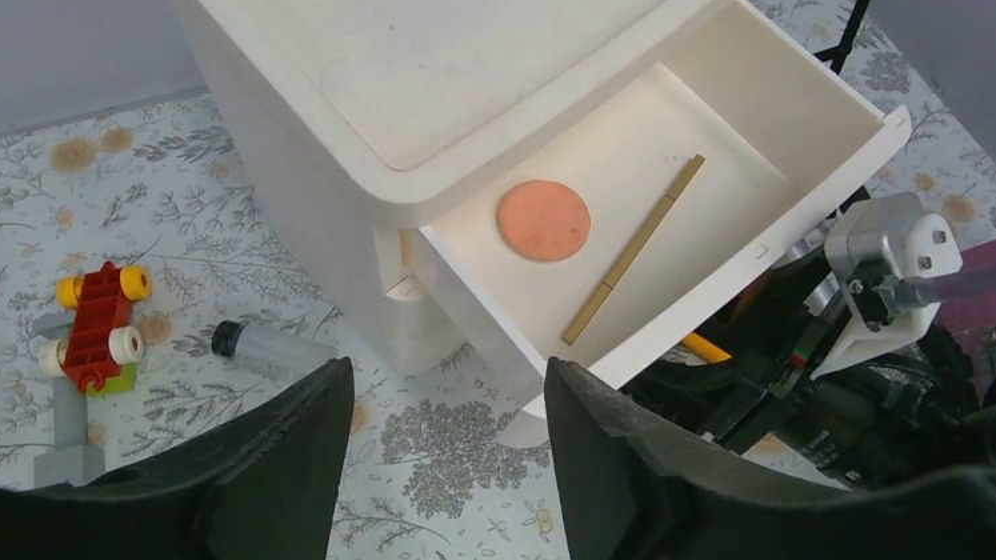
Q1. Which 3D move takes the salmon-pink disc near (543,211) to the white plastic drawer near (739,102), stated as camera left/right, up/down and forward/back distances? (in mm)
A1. Right: 128 mm, up: 73 mm, forward: 28 mm.

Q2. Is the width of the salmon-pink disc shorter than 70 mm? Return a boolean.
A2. True

